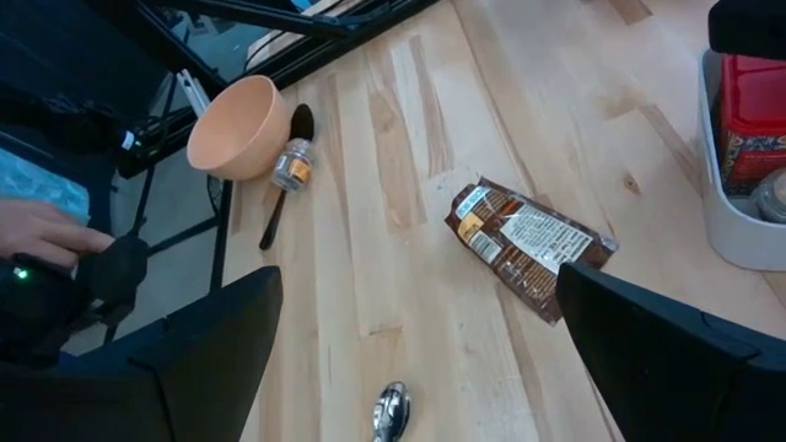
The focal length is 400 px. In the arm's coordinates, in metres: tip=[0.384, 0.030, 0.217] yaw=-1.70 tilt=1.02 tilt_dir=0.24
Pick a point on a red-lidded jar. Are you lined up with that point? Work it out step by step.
Red-lidded jar: pixel (752, 154)
Spot straight below the gripper: (570, 395)
Gap right in the picture ≈ 0.137 m
Gap up in the picture ≈ 0.116 m
Picture right, in the arm's axes = (cos(yaw), sin(yaw)) = (cos(-1.70), sin(-1.70)) = (-0.129, -0.992)
Picture up, in the arm's axes = (-sin(yaw), cos(yaw)) = (0.992, -0.129)
Move = gap right · picture right + gap up · picture up = 0.137 · (-0.129, -0.992) + 0.116 · (0.992, -0.129) = (0.097, -0.151) m
New position = tip + move = (0.384, 0.030) + (0.097, -0.151) = (0.481, -0.121) m
Length of the move = √(0.097² + (-0.151)²) = 0.179 m
Lined up (within 0.02 m)? 0.179 ≥ 0.02, so no
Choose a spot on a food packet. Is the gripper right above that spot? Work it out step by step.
Food packet: pixel (520, 235)
Spot straight below the gripper: (570, 395)
Gap right in the picture ≈ -0.010 m
Gap up in the picture ≈ 0.121 m
Picture right, in the arm's axes = (cos(yaw), sin(yaw)) = (cos(-1.70), sin(-1.70)) = (-0.129, -0.992)
Picture up, in the arm's axes = (-sin(yaw), cos(yaw)) = (0.992, -0.129)
Move = gap right · picture right + gap up · picture up = -0.010 · (-0.129, -0.992) + 0.121 · (0.992, -0.129) = (0.121, -0.006) m
New position = tip + move = (0.384, 0.030) + (0.121, -0.006) = (0.505, 0.024) m
Length of the move = √(0.121² + (-0.006)²) = 0.121 m
Lined up (within 0.02 m)? 0.121 ≥ 0.02, so no
